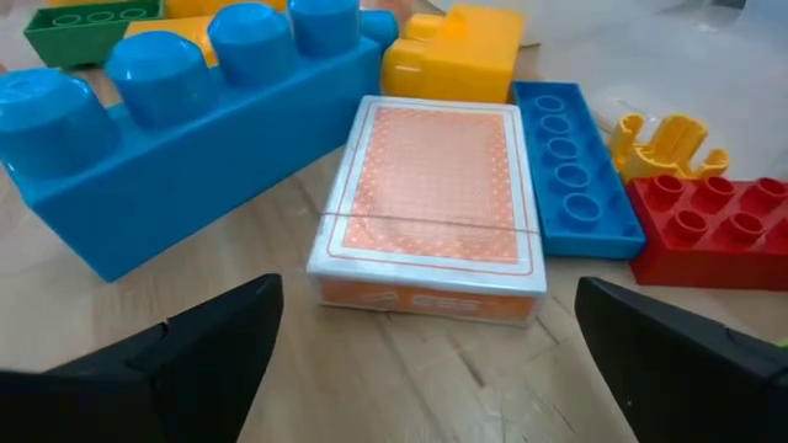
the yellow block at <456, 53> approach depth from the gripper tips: 91 millimetres
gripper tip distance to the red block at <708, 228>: 88 millimetres
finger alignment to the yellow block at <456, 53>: 16 millimetres to the right and 63 millimetres up
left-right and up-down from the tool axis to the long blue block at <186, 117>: 76 millimetres to the left and 43 millimetres up
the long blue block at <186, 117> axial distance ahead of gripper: 33 millimetres
